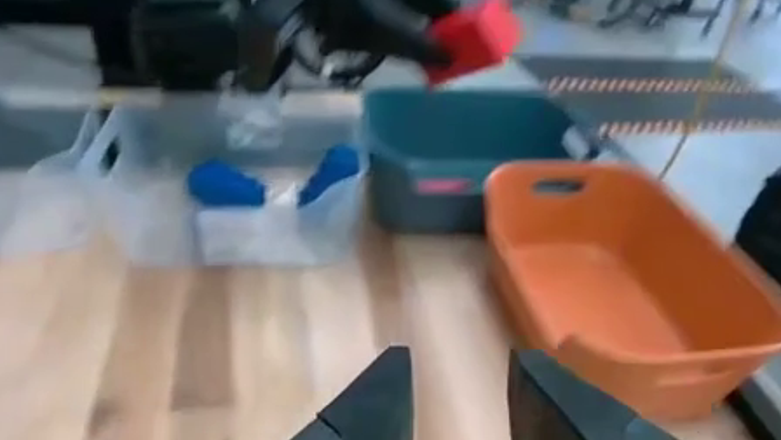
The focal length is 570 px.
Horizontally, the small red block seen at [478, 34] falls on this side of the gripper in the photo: right
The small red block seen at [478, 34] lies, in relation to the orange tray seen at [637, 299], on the left side of it in the image.
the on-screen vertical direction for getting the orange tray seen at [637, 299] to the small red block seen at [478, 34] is up
